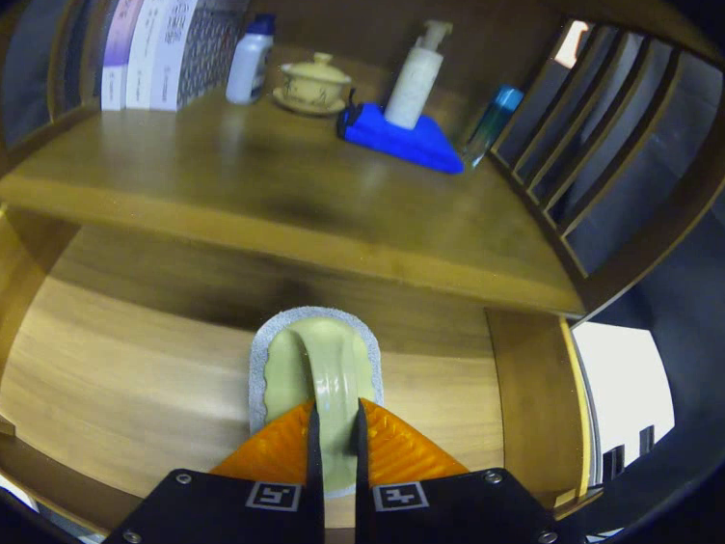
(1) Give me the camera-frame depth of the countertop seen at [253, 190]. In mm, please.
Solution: ~200 millimeters.
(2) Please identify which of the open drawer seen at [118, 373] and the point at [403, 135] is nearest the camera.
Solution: The open drawer seen at [118, 373].
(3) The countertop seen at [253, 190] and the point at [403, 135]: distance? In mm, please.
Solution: ~198 millimeters.
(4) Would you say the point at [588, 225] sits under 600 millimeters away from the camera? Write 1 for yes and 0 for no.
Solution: 1
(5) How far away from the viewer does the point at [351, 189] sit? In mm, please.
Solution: ~239 millimeters.
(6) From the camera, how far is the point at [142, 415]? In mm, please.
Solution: ~172 millimeters.
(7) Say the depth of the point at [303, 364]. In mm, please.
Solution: ~144 millimeters.
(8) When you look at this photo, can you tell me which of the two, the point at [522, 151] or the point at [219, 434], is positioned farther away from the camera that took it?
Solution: The point at [522, 151].
